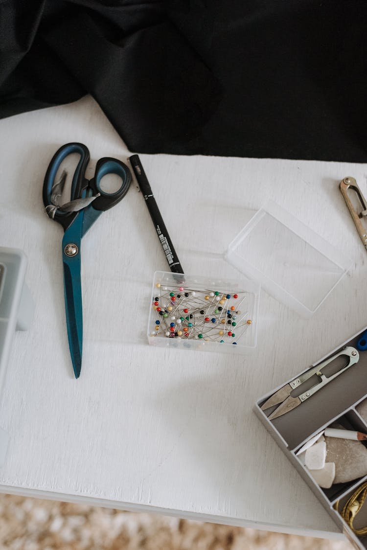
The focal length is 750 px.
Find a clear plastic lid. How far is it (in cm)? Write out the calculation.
Pixel: (287, 259)
Edge pixels: (243, 228), (331, 289)
Apparent span = √((331 − 243)² + (289 − 228)²) = 107 px
Real span ≈ 11.2 cm
Depth = focal length × real span / apparent span = 750 × 11.2 / 107 = 78.5 cm
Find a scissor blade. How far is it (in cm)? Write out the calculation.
Pixel: (74, 291)
Edge pixels: (75, 377), (79, 214)
Apparent span = √((79 − 75)² + (377 − 214)²) = 163 px
Real span ≈ 16.4 cm
Depth = focal length × real span / apparent span = 750 × 16.4 / 163 = 75.5 cm
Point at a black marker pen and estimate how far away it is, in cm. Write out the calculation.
Pixel: (156, 216)
Edge pixels: (133, 154), (177, 272)
Apparent span = √((177 − 133)² + (272 − 154)²) = 126 px
Real span ≈ 13.1 cm
Depth = focal length × real span / apparent span = 750 × 13.1 / 126 = 78.0 cm
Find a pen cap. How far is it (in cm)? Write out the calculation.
Pixel: (140, 174)
Edge pixels: (132, 154), (148, 194)
Apparent span = √((148 − 132)² + (194 − 154)²) = 43 px
Real span ≈ 4.5 cm
Depth = focal length × real span / apparent span = 750 × 4.5 / 43 = 78.5 cm
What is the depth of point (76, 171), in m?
0.79
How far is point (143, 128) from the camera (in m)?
0.82
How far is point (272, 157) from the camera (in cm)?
82.2
